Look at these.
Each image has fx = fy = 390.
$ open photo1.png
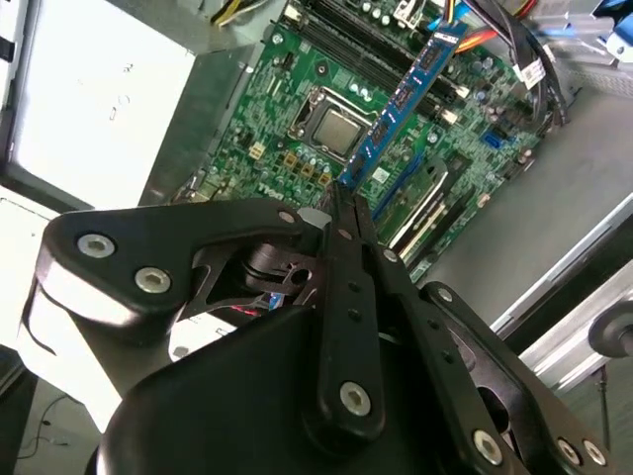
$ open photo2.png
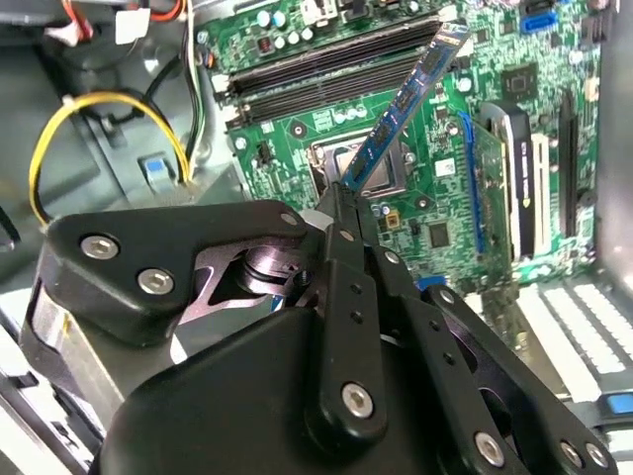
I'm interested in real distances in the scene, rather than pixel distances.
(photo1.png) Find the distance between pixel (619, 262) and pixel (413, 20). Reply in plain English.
approx 21.2 centimetres
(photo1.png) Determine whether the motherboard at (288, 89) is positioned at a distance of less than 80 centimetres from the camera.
Yes
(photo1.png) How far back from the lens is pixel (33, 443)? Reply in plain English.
176.2 centimetres from the camera.
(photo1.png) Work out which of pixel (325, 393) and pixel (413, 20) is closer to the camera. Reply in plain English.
Pixel (325, 393) is nearer the lens.
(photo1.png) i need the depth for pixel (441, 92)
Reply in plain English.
Estimated at 32.3 centimetres.
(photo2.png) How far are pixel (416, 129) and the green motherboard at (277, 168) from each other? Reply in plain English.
That's roughly 10.3 centimetres.
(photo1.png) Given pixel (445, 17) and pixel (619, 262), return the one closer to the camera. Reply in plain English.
Pixel (619, 262) is the nearer one.
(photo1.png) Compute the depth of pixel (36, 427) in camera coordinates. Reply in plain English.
It's 177.1 centimetres away.
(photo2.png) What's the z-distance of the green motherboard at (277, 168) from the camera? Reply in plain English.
The green motherboard at (277, 168) sits about 29.2 centimetres away.
